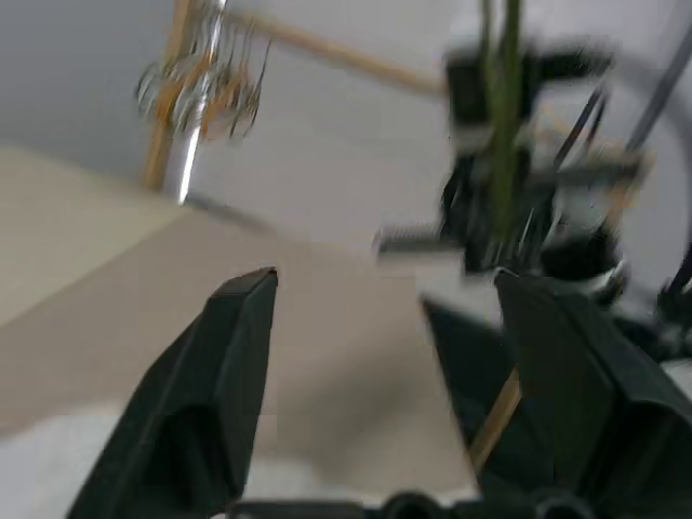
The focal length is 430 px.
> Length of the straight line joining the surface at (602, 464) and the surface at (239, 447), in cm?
6.0
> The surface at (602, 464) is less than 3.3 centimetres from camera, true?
no
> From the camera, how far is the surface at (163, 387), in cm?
6.4
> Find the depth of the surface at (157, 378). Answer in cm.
6.5
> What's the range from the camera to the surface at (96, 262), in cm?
42.5
